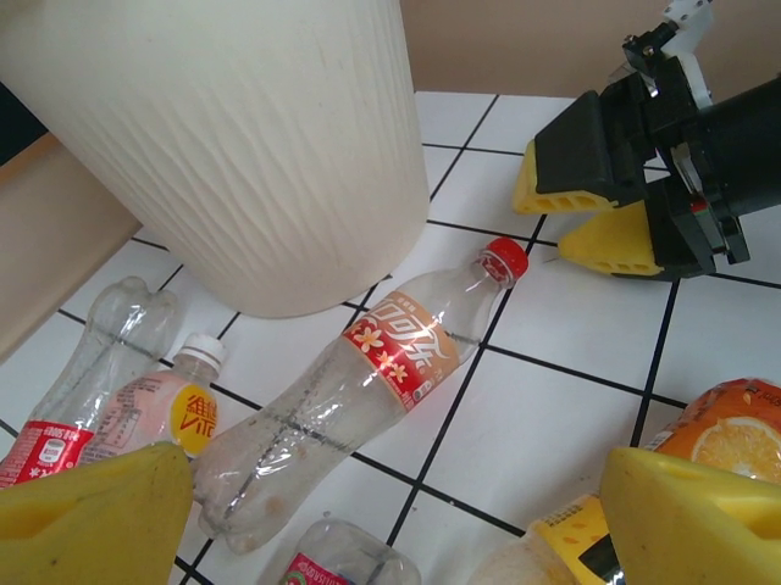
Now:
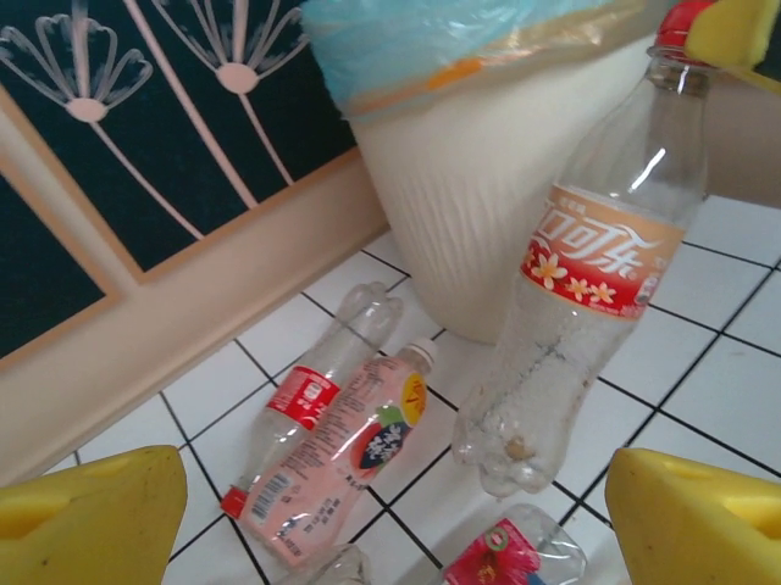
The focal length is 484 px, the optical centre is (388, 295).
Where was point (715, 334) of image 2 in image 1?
[528, 244]
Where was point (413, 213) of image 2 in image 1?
[121, 176]
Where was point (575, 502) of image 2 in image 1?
[412, 487]
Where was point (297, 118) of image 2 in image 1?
out of view
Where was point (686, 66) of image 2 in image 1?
moved
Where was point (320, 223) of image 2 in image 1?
[63, 216]
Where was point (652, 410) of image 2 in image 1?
[478, 348]
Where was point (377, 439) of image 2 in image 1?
hidden
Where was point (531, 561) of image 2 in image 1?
out of view
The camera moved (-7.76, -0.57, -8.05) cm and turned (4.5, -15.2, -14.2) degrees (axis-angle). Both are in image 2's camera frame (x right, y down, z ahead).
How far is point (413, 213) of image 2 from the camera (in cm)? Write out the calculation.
Match in image 1: (121, 176)
Lens distortion: small
Corrected for the turn = (121, 176) rotated by (-4.5, 15.2, 14.2) degrees = (300, 184)
Parallax in x = 300 - 413 = -113 px
Pixels from centre = 300 - 388 = -88 px
Depth = (focal length · move right - pixels from centre · move ahead) / parallax = (484 · (-7.76) - (-88) · (-8.05)) / (-113) = (-3755.84 - 708.4) / (-113) = -4464.24 / (-113) = 39.5 cm
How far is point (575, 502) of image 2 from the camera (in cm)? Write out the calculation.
Match in image 1: (412, 487)
Lens distortion: small
Corrected for the turn = (412, 487) rotated by (-4.5, 15.2, 14.2) degrees = (490, 557)
Parallax in x = 490 - 575 = -85 px
Pixels from centre = 490 - 388 = 102 px
Depth = (focal length · move right - pixels from centre · move ahead) / parallax = (484 · (-7.76) - 102 · (-8.05)) / (-85) = (-3755.84 - (-821.1)) / (-85) = -2934.74 / (-85) = 34.5 cm
